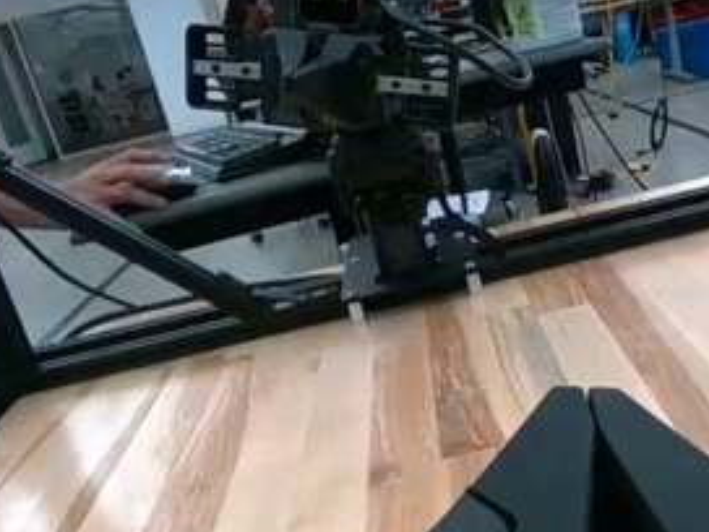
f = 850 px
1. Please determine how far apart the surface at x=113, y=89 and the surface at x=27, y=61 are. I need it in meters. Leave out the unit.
0.442
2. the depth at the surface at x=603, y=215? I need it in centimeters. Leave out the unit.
82.4
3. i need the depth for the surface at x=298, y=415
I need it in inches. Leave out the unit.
24.0
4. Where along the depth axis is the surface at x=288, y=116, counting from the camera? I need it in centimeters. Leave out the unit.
57.6
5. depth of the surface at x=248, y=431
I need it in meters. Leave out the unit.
0.605
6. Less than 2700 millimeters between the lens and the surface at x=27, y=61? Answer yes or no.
no
